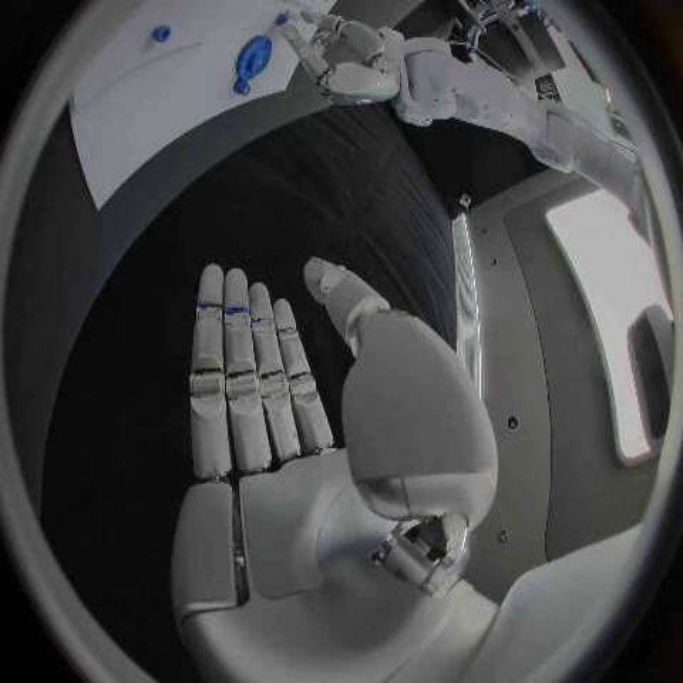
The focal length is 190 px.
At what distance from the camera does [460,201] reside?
169.4 cm

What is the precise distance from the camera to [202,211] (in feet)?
0.967

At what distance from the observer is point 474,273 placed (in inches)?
58.83

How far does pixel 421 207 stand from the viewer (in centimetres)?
125.0

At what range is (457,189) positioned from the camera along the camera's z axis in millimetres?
1614

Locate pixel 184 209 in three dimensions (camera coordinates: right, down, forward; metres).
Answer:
(-0.289, -0.200, 0.267)

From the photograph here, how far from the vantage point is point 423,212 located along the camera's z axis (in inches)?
49.38

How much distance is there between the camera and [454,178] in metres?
1.532

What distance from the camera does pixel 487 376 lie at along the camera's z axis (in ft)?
3.872

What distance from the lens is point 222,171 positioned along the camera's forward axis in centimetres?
32.6

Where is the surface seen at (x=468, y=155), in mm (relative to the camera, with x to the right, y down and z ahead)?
(1305, -1452, 1272)

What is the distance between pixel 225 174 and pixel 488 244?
82.74 inches

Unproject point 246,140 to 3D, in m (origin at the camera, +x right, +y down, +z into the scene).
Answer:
(-0.210, -0.381, 0.332)

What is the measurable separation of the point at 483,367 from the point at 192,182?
1.770 metres

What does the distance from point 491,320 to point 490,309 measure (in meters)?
0.088
